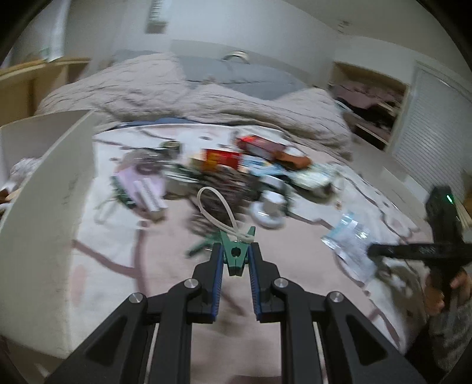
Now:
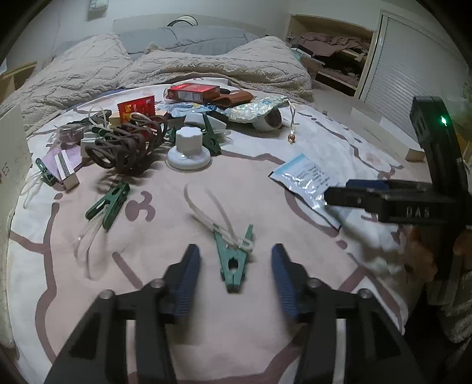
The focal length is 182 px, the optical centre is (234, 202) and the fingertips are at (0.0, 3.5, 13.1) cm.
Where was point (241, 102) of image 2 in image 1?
[302, 167]
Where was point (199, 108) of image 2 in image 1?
[271, 169]
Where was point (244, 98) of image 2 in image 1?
[305, 163]
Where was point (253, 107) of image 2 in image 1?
[314, 177]
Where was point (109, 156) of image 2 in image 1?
[215, 207]
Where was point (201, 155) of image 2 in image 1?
[278, 217]
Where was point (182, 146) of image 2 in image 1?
[269, 208]
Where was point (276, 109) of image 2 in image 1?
[330, 179]
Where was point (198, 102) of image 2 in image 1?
[266, 159]
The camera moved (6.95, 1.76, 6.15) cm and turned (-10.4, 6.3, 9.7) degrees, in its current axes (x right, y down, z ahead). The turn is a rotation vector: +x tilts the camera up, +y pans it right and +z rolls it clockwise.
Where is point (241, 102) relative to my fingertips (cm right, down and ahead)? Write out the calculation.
In image 1: (302, 167)
Lens distortion: too large to triangulate
Estimated depth ≈ 26.5 cm
Right of the camera ≈ 1.2 cm
Down from the camera ≈ -16.3 cm
From the fingertips = (right, down, depth) − fingertips = (1.2, -16.3, 26.5) − (0.0, 3.5, 13.1) = (1.2, -19.8, 13.4) cm
Would the fingertips close on that exact spot? no
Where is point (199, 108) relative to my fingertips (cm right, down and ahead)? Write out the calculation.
In image 1: (271, 169)
Lens distortion: too large to triangulate
Estimated depth ≈ 23.9 cm
Right of the camera ≈ -5.1 cm
Down from the camera ≈ -13.8 cm
From the fingertips = (right, down, depth) − fingertips = (-5.1, -13.8, 23.9) − (0.0, 3.5, 13.1) = (-5.1, -17.3, 10.8) cm
Would the fingertips close on that exact spot? no
